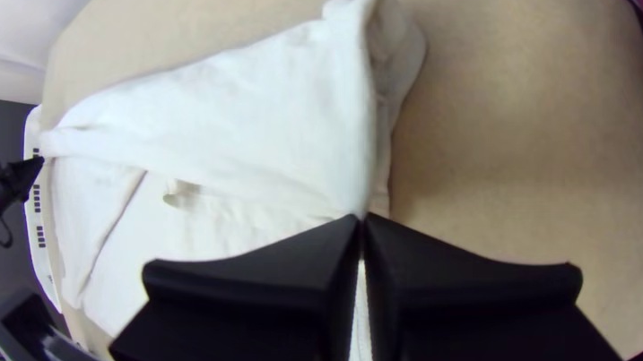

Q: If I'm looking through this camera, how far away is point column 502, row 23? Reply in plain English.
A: About 11.2 cm from the camera.
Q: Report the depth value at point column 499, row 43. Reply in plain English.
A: The depth is 11.4 cm.
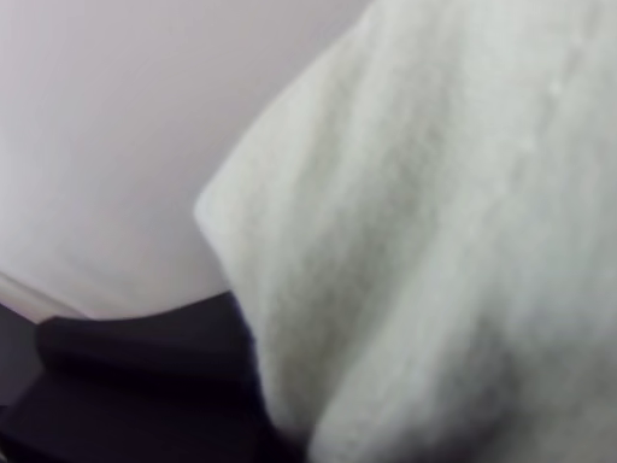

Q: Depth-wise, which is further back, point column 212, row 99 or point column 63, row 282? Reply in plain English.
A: Point column 63, row 282 is more distant.
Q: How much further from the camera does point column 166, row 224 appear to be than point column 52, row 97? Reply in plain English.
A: The gap is 20.2 cm.
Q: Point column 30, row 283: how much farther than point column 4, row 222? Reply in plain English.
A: 34.0 cm more distance.
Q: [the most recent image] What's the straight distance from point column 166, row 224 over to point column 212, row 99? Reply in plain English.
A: My estimate is 28.3 cm.
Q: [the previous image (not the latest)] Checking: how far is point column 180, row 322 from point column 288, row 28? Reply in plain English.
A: I get 16.5 cm.
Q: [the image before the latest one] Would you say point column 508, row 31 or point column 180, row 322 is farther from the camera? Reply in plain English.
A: Point column 508, row 31, by depth.
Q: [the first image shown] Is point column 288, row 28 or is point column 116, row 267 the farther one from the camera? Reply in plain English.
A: Point column 116, row 267 is farther.
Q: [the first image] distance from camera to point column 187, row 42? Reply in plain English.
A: It's roughly 20.5 cm from the lens.
